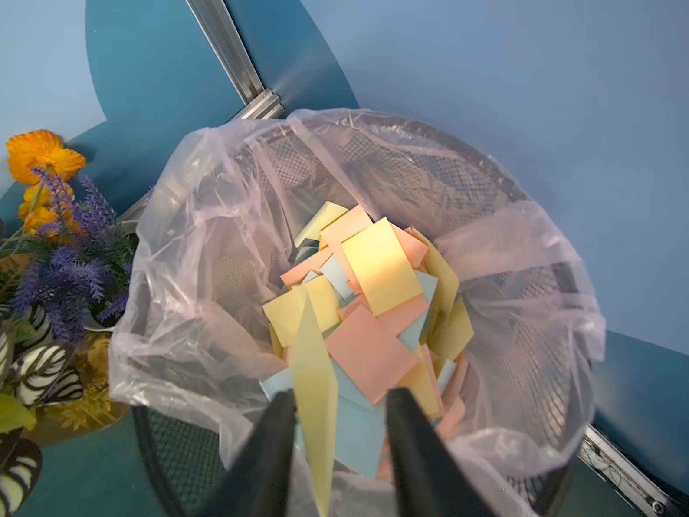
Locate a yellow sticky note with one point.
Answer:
[315,395]

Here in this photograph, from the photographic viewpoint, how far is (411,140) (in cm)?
17.6

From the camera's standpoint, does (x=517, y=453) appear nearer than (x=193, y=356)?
Yes

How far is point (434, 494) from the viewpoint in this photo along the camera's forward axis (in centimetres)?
6.4

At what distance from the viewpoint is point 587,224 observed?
0.191 meters

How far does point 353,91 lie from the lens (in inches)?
11.16

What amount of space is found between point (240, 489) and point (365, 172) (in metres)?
0.192

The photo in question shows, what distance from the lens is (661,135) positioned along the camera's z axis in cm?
13.2

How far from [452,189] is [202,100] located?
40.1cm

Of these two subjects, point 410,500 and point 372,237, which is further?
point 372,237

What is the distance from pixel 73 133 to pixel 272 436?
1.492ft

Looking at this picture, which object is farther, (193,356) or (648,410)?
(648,410)

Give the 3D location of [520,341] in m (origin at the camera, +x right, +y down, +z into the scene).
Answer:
(0.101, 0.045, 0.175)

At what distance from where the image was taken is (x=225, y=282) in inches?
8.42

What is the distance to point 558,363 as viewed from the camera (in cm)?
14.2

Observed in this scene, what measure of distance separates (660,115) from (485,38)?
0.086m

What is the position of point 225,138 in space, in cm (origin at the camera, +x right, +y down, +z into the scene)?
(-7.6, -7.2, 18.1)

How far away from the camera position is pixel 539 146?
17.9 cm
